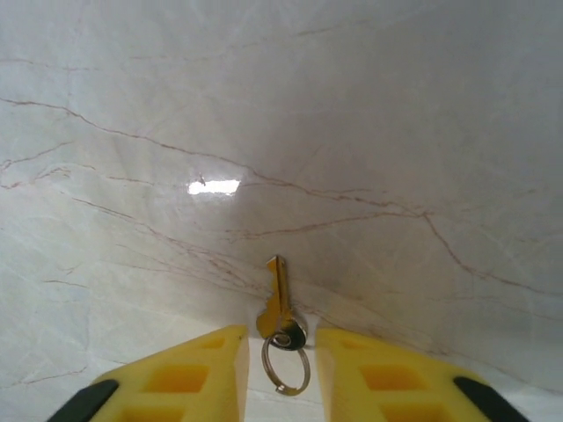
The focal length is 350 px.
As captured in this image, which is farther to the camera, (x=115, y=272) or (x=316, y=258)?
(x=115, y=272)

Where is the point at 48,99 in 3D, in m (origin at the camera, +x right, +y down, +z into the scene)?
(-0.050, -0.024, 0.075)

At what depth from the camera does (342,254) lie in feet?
0.24

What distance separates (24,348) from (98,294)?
68mm

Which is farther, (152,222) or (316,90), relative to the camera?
(152,222)

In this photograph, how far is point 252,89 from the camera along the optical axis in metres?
0.06

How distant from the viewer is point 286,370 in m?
0.10

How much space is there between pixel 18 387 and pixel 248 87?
0.19 m

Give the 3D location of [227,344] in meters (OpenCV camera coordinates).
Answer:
(-0.012, 0.030, 0.079)

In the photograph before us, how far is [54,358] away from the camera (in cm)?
14.0

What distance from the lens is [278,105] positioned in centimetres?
6.2

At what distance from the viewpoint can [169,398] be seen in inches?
2.33

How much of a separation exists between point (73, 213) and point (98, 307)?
0.121 ft

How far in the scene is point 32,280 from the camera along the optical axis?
114 millimetres

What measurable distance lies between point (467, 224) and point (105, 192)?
8.0 cm

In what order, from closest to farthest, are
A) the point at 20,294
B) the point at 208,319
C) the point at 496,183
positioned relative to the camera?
the point at 496,183 < the point at 208,319 < the point at 20,294

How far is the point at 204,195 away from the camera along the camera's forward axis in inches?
3.01
